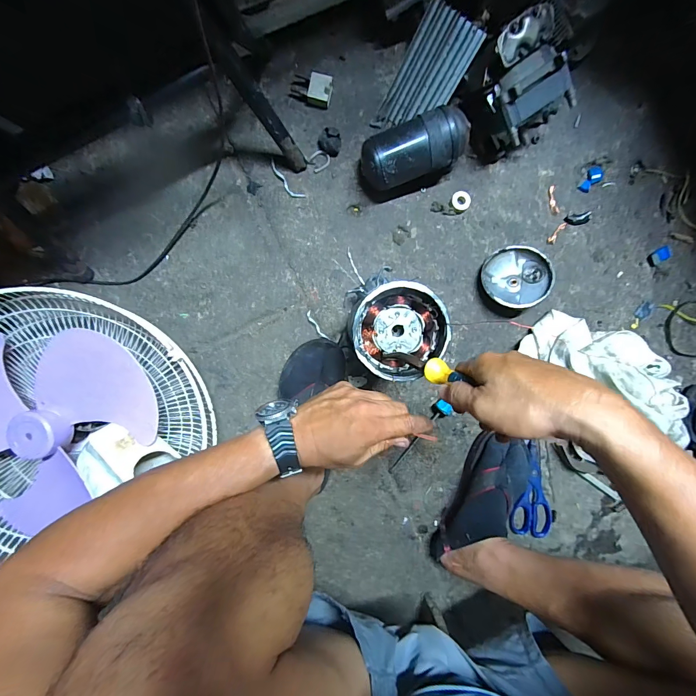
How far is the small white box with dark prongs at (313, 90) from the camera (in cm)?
56.1
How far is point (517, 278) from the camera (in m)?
0.56
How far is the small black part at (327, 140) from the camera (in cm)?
57.2
